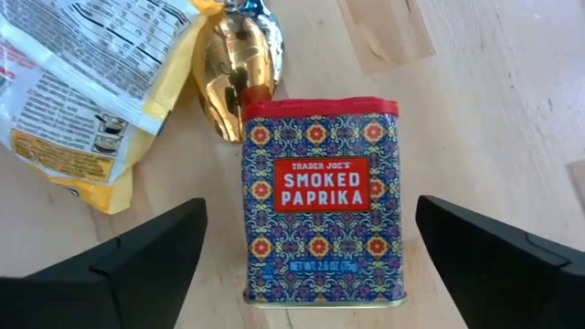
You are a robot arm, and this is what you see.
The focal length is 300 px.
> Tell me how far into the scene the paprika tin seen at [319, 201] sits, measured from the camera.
0.114 m
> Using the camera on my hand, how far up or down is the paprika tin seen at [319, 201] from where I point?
0.002 m up
